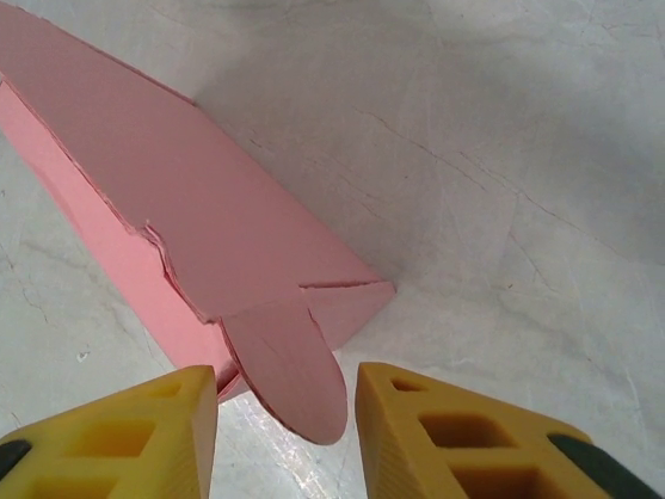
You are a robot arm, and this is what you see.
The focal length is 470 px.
### What distance along the pointing axis separates the jaws from the box located at 164,201? Use cm.
3.2

### left or right of the jaws: the box located at 164,201
left

### image from the wrist: is it up or down to get on the box located at 164,201
up

